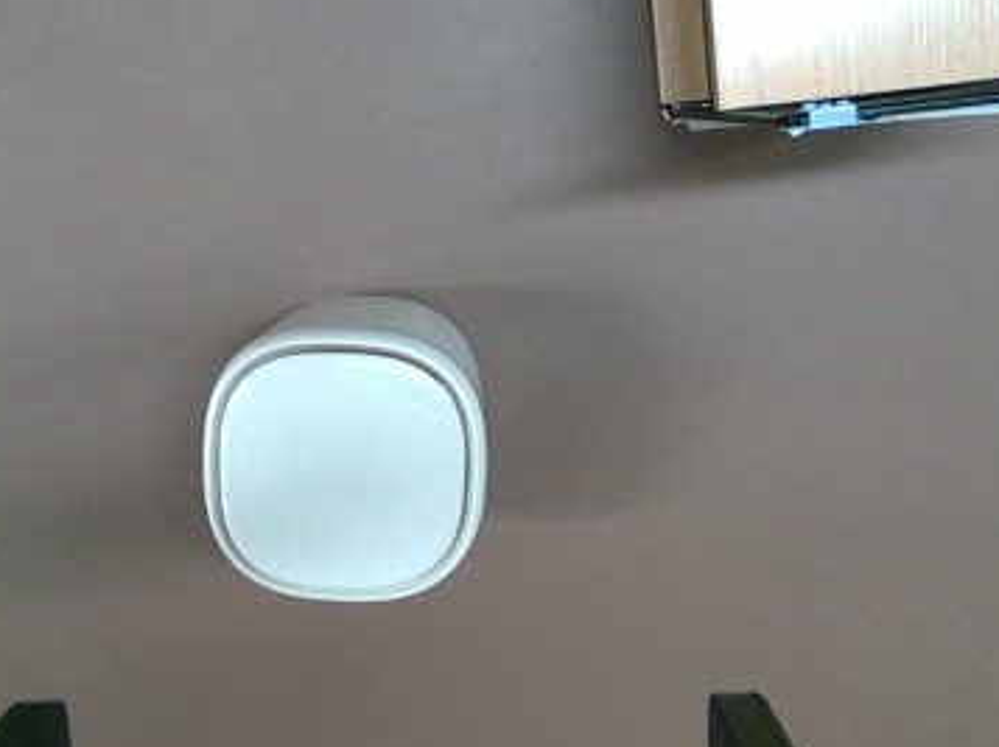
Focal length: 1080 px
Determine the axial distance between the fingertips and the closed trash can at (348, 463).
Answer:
Roughly 345 millimetres.
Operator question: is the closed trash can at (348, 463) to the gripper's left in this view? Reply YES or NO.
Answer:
YES
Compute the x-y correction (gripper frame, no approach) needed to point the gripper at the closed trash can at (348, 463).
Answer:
Left: 48 millimetres, then down: 61 millimetres.
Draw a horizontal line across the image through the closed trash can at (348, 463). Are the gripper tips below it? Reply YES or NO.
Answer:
YES.
